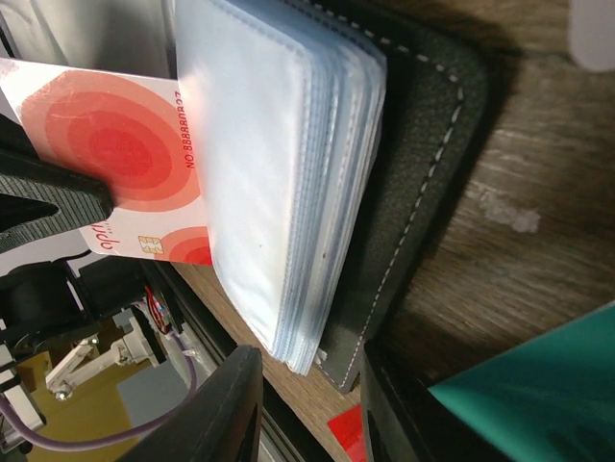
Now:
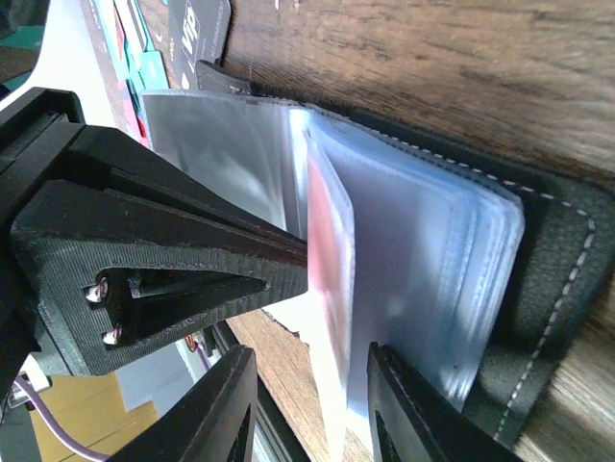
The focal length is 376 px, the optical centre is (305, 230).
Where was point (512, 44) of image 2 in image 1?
out of view
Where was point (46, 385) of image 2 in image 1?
[40, 423]
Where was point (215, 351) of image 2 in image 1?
[185, 326]
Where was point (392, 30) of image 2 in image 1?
out of view
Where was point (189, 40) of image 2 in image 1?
out of view
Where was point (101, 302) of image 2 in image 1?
out of view
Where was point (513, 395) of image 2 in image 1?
moved
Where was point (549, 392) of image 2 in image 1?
moved
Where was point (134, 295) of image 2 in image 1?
out of view
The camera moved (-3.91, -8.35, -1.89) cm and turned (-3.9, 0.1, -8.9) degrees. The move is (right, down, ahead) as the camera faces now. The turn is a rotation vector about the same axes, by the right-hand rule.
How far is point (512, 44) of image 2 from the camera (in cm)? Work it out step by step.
In image 1: out of view, so can't triangulate
Estimated depth ≈ 5.7 cm
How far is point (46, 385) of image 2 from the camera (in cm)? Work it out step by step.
In image 1: (40, 423)
Lens distortion: small
Without the rotation = (40, 423) rotated by (3.9, -0.1, 8.9) degrees = (22, 350)
Shift in y = 350 − 385 = -35 px
Pixels from centre = 350 − 230 = 120 px
Depth = (focal length × move down − pixels from centre × move ahead) / shift = (376 × (-8.35) − 120 × (-1.89)) / (-35) = (-3139.6 − (-226.8)) / (-35) = -2912.8 / (-35) = 83.2 cm
